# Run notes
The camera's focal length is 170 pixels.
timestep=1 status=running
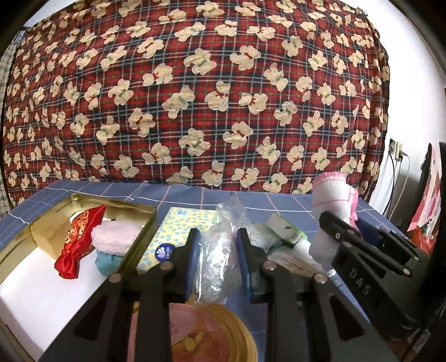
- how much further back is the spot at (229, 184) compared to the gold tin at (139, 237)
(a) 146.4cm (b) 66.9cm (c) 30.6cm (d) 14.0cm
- c
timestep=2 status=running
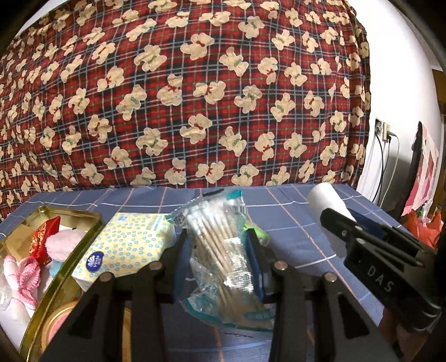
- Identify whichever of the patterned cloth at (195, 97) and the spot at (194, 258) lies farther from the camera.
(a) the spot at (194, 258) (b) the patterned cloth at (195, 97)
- b
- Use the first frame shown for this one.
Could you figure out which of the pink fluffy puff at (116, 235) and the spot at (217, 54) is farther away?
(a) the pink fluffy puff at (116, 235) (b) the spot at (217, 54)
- b
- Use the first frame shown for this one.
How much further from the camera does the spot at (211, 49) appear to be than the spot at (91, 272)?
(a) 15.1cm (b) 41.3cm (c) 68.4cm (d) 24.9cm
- a
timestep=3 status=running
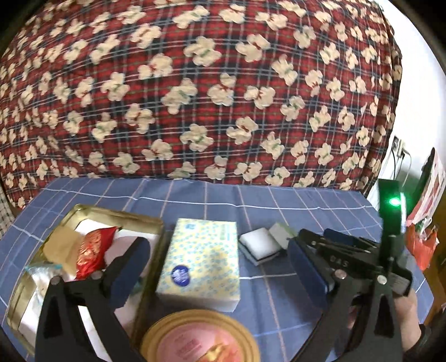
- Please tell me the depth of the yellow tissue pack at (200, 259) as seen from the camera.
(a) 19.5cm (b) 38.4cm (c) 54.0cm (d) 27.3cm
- a
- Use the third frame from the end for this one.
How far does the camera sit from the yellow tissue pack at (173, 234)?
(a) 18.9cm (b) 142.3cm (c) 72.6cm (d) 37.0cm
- a
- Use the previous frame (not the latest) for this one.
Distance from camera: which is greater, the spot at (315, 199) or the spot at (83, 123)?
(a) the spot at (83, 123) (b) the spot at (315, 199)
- a
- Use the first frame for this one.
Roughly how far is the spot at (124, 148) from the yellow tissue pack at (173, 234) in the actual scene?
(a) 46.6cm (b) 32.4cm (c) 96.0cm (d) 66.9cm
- b
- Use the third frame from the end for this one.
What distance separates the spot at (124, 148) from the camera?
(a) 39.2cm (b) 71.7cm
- a
